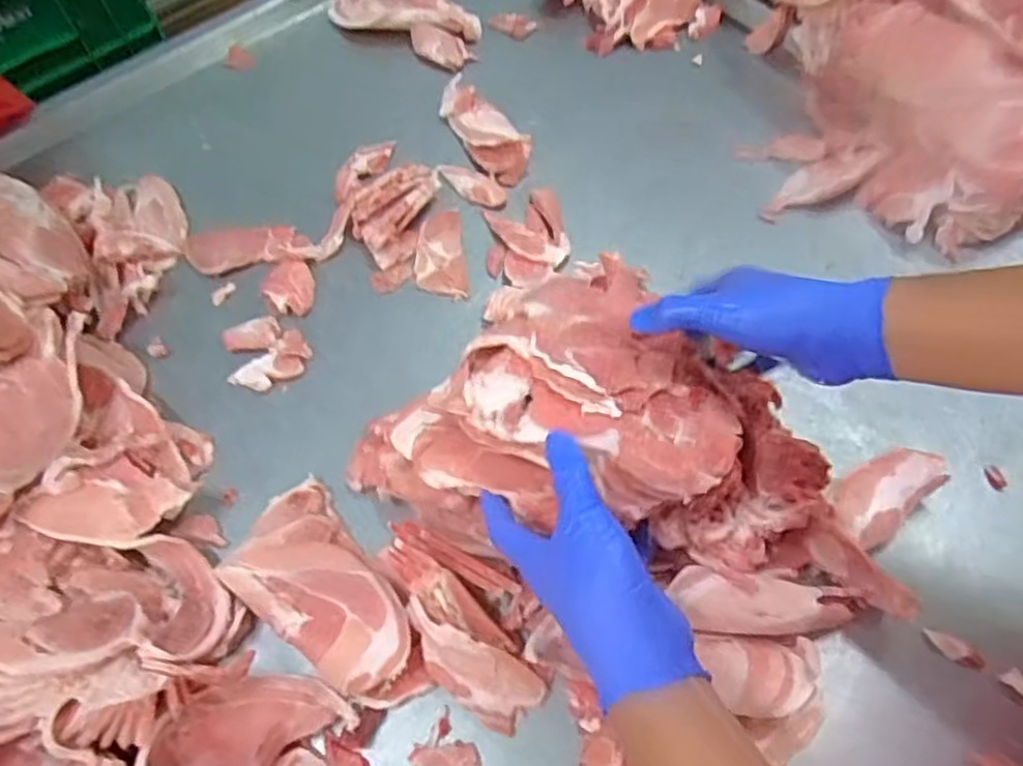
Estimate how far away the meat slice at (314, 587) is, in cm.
55.9
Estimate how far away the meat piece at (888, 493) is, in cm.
59.2
